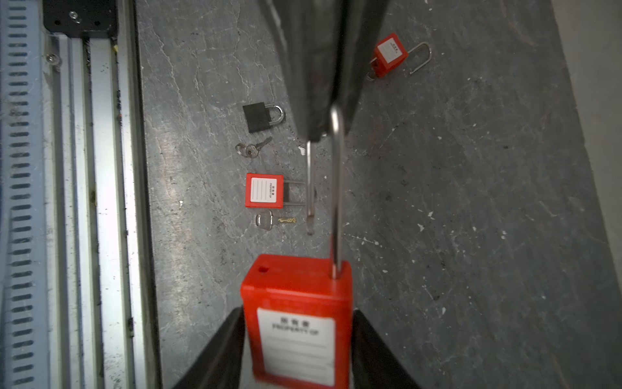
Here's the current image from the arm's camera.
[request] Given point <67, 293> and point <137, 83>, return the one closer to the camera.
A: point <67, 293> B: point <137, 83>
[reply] A
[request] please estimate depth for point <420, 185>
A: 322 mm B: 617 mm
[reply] A
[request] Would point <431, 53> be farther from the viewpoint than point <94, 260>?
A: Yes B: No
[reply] A
